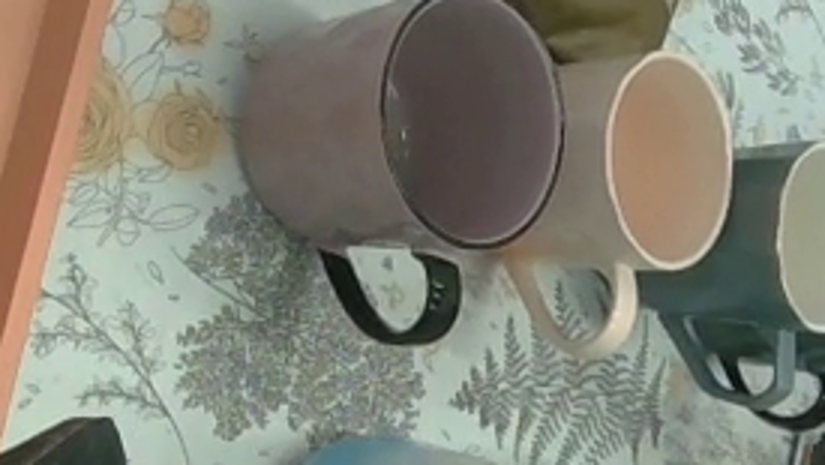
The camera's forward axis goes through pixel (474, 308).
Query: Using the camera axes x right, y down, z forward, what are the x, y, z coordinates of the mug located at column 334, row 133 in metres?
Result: -0.046, -0.057, 0.386
